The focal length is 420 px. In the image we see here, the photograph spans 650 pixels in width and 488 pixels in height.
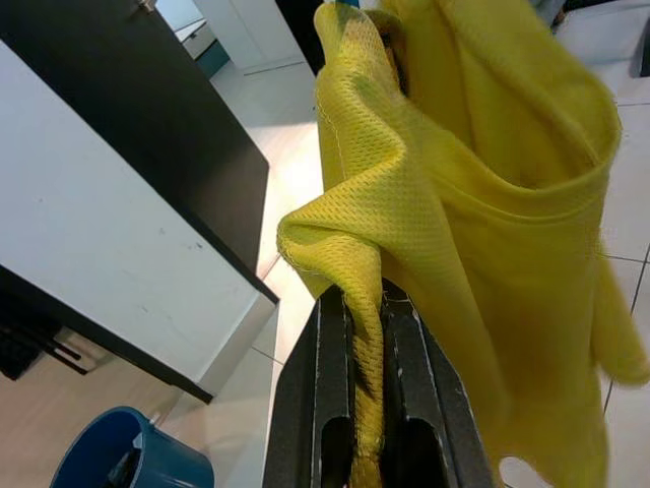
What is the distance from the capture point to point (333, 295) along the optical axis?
86 mm

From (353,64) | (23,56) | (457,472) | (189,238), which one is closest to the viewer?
(457,472)

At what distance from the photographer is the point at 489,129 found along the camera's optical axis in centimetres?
13.9

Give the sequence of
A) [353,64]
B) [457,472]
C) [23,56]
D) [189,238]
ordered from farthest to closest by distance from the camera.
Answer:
1. [189,238]
2. [23,56]
3. [353,64]
4. [457,472]

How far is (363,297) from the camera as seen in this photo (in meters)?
0.082

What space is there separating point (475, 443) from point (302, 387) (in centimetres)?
2.9

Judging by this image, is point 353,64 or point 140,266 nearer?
point 353,64

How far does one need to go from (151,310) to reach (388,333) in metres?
1.061

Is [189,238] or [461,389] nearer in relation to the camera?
[461,389]

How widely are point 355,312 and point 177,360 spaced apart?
113.5cm

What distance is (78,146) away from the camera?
880 millimetres

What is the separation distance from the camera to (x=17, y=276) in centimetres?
84.1

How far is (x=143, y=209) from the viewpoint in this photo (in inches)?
38.45

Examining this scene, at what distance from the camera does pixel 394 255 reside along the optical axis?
0.099 m

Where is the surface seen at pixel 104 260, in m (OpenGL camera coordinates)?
(-0.513, -0.046, -0.937)

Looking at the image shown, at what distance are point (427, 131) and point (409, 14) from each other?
4.1 cm

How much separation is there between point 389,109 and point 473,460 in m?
0.082

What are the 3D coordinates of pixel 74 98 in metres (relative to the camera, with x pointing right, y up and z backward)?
(-0.541, 0.303, -0.873)

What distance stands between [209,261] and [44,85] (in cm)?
53.0

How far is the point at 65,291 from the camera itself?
2.946ft

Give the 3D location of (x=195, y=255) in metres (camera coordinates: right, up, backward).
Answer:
(-0.350, -0.039, -1.082)

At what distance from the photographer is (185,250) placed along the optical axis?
3.477 feet

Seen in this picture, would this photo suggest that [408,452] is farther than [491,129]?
No
